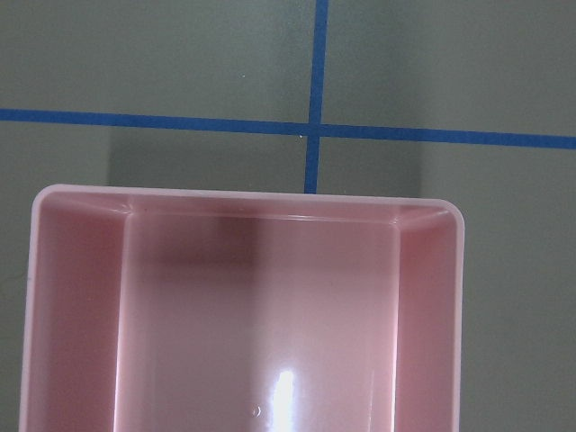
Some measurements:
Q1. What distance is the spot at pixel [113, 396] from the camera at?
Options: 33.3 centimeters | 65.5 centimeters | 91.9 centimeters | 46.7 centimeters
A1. 33.3 centimeters

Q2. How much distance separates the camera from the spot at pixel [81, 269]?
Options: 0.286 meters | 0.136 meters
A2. 0.286 meters

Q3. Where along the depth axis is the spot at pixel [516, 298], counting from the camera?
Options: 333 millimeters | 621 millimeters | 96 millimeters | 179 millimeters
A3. 333 millimeters

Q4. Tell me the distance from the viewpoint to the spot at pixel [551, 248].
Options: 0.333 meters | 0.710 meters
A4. 0.333 meters

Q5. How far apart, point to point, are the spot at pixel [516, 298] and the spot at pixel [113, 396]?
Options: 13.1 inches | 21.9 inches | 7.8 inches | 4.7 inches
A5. 13.1 inches

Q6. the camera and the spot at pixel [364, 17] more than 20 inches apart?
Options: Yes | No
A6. No

